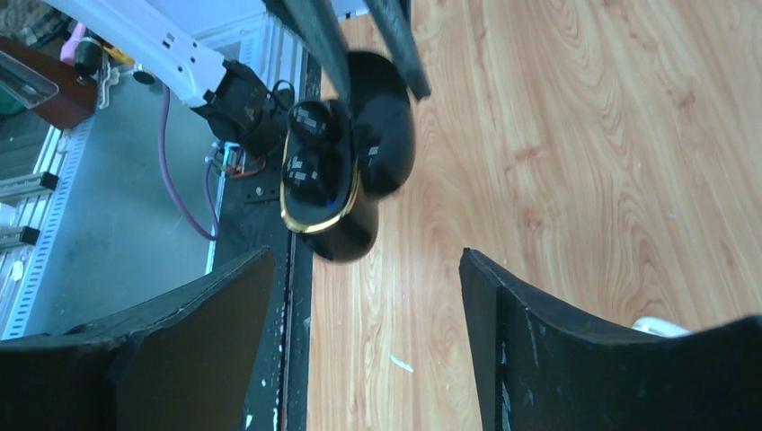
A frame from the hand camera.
Planning a pinch grasp: is the black earbud @ 310,174 narrower than the 37 millimetres finger gap? (Y/N)
=> Y
